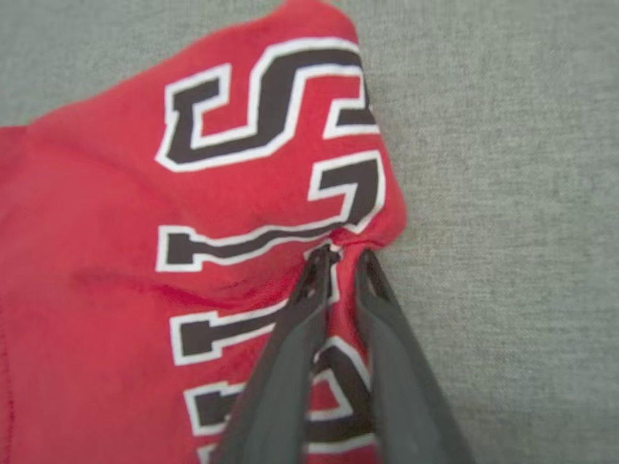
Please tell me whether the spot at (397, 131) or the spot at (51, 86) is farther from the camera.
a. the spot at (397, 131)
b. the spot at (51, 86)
b
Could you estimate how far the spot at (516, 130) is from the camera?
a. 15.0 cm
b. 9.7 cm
b
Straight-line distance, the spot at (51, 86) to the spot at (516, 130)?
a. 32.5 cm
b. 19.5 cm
b
